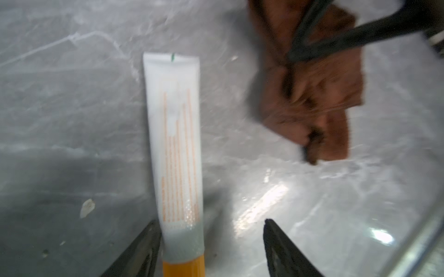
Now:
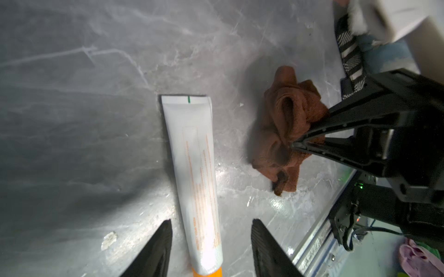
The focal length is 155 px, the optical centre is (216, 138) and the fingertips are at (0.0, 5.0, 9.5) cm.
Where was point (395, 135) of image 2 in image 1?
out of view
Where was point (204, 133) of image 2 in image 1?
[186, 87]
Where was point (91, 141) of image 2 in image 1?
[73, 109]
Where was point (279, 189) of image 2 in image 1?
[313, 154]
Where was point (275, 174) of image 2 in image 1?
[305, 135]
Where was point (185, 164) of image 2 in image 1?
[159, 115]
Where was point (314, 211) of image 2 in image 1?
[412, 201]
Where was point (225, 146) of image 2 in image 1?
[218, 106]
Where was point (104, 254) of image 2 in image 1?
[82, 222]
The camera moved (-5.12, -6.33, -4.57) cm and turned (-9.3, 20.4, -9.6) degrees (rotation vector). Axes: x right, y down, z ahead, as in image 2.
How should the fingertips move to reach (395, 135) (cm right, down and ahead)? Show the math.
Match in image 1: out of view, so can't triangulate
Depth by eye ≈ 11.5 cm
Right of the camera = (x − centre x) × depth ÷ focal length = (395 − 216) × 11.5 ÷ 155 = 13.3 cm
Down from the camera = (y − centre y) × depth ÷ focal length = (135 − 138) × 11.5 ÷ 155 = -0.2 cm
From the fingertips = (right, down, depth) − fingertips = (13.3, -0.2, 11.5) − (0.0, 5.0, 9.5) = (13.3, -5.2, 2.0) cm
Is that point where the fingertips would close? no
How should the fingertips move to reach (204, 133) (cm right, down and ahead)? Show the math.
Match in image 1: (186, 87)
Lens distortion: small
Without the rotation = (186, 87) rotated by (9.3, -20.4, 9.6) degrees = (131, 36)
Parallax in y = 36 − 133 = -97 px
Pixels from centre = 36 − 138 = -102 px
Depth = (focal length × move down − pixels from centre × move ahead) ÷ parallax = (155 × (-6.33) − (-102) × (-4.57)) ÷ (-97) = (-981.15 − 466.14) ÷ (-97) = -1447.29 ÷ (-97) = 14.9 cm
Right of the camera = (x − centre x) × depth ÷ focal length = (204 − 216) × 14.9 ÷ 155 = -1.2 cm
Down from the camera = (y − centre y) × depth ÷ focal length = (133 − 138) × 14.9 ÷ 155 = -0.5 cm
From the fingertips = (right, down, depth) − fingertips = (-1.2, -0.5, 14.9) − (0.0, 5.0, 9.5) = (-1.2, -5.5, 5.4) cm
Is that point where the fingertips would close? no
